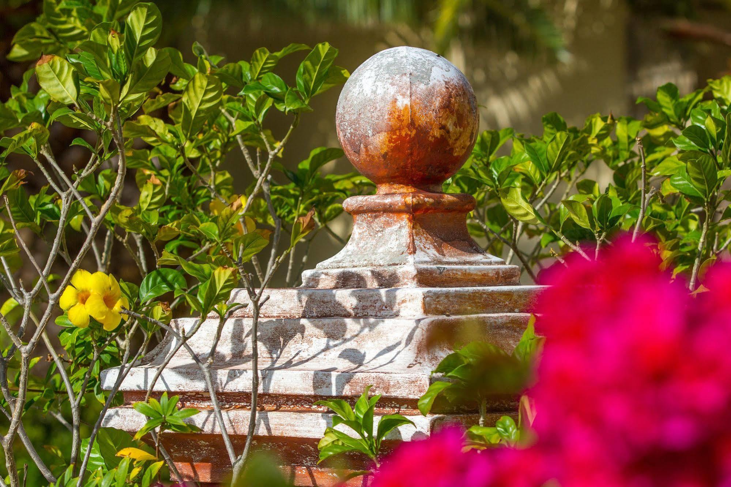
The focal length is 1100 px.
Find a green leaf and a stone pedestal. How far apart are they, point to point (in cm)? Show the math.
Green leaf: at (199, 101), depth ≈ 134.3 cm
Stone pedestal: at (355, 290), depth ≈ 130.4 cm
Offset across the image ≈ 29.8 cm
Depth offset = 134.3 − 130.4 = 3.9 cm
Straight-line distance = √(offset across the image² + depth offset²) = √(29.8² + 3.9²) = 30.1 cm
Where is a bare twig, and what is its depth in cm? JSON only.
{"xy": [642, 188], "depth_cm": 133.5}
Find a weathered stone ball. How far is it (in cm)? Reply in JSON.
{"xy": [407, 120], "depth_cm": 134.2}
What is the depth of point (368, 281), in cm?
132.9
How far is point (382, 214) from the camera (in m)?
1.385
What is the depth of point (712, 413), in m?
0.676
